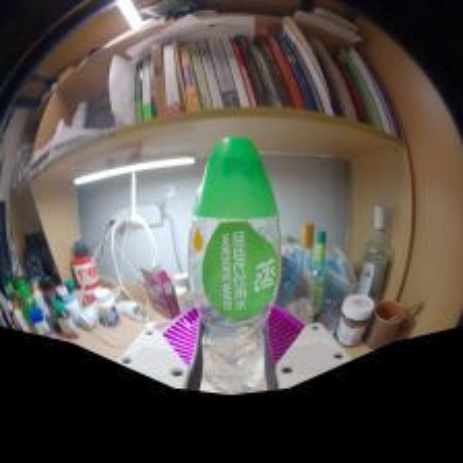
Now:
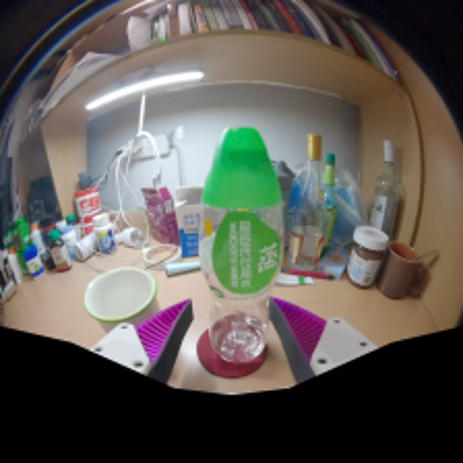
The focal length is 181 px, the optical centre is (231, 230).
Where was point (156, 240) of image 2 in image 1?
[157, 313]
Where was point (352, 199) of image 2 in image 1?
[341, 269]
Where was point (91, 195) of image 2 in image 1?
[89, 265]
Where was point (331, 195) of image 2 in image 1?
[322, 268]
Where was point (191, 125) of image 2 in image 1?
[182, 195]
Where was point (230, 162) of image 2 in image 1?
moved
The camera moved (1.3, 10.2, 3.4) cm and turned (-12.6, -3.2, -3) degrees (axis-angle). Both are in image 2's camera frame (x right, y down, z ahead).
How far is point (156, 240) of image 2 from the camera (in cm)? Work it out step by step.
Same point in image 1: (157, 313)
Lens distortion: too large to triangulate
Depth ≈ 50.4 cm
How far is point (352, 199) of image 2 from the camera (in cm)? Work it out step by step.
Same point in image 1: (341, 269)
Lens distortion: too large to triangulate
Depth ≈ 35.4 cm
